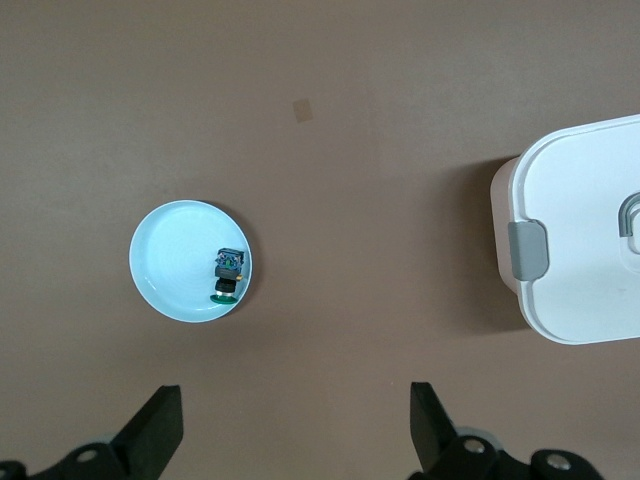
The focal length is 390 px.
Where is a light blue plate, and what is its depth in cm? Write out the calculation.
Pixel: (165, 255)
Edge pixels: (129, 261), (252, 261)
Size in the image = 252 - 129 = 123 px
Actual size ≈ 18.6 cm
Depth = focal length × actual size / size in the image = 390 × 18.6 / 123 = 59.0 cm
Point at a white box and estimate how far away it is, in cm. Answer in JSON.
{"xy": [585, 241], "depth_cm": 40.4}
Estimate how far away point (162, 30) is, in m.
0.539
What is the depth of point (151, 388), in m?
0.625
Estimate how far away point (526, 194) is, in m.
0.400
